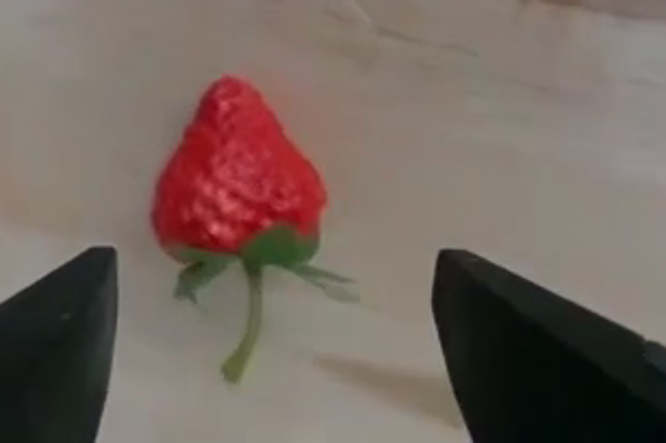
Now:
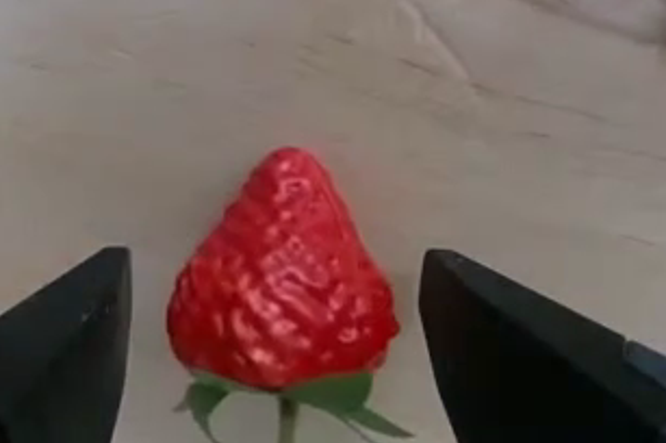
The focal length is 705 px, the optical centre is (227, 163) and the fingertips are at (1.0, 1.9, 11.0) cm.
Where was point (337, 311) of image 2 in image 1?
[271, 189]
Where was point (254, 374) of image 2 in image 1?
[215, 243]
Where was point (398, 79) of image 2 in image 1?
[321, 26]
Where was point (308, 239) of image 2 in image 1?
[245, 140]
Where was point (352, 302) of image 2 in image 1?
[283, 182]
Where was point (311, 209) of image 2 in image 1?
[245, 119]
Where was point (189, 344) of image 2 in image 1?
[166, 230]
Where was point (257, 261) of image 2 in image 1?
[207, 162]
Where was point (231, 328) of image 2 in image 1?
[193, 212]
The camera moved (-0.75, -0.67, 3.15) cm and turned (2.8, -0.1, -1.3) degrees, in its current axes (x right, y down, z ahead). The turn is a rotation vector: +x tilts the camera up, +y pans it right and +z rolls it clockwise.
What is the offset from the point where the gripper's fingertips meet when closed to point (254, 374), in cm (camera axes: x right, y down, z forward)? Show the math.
Same point in image 1: (215, 243)
Lens distortion: small
Corrected for the turn = (215, 243) rotated by (-2.8, 0.1, 1.3) degrees = (214, 278)
Shift in y = 278 - 374 = -96 px
Pixels from centre = 278 - 163 = 115 px
Depth = (focal length * move down - pixels from centre * move ahead) / shift = (705 * (-0.67) - 115 * 3.15) / (-96) = (-472.35 - 362.25) / (-96) = -834.6 / (-96) = 8.7 cm
Right of the camera = (x - centre x) * depth / focal length = (254 - 227) * 8.7 / 705 = 0.3 cm
Down from the camera = (y - centre y) * depth / focal length = (374 - 163) * 8.7 / 705 = 2.6 cm
Offset = (right, down, depth) - fingertips = (0.3, 2.6, 8.7) - (1.0, 1.9, 11.0) = (-0.7, 0.7, -2.3) cm
If I closed now, would that point be between the fingertips? yes
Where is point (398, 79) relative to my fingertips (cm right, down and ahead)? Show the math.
Same point in image 1: (321, 26)
Lens distortion: small
Corrected for the turn = (321, 26) rotated by (-2.8, 0.1, 1.3) degrees = (324, 64)
Shift in x = 324 - 398 = -74 px
Pixels from centre = 324 - 227 = 97 px
Depth = (focal length * move right - pixels from centre * move ahead) / shift = (705 * (-0.75) - 97 * 3.15) / (-74) = (-528.75 - 305.55) / (-74) = -834.3 / (-74) = 11.3 cm
Right of the camera = (x - centre x) * depth / focal length = (398 - 227) * 11.3 / 705 = 2.7 cm
Down from the camera = (y - centre y) * depth / focal length = (79 - 163) * 11.3 / 705 = -1.3 cm
Offset = (right, down, depth) - fingertips = (2.7, -1.3, 11.3) - (1.0, 1.9, 11.0) = (1.7, -3.2, 0.3) cm
If I closed now, would that point be between the fingertips? no
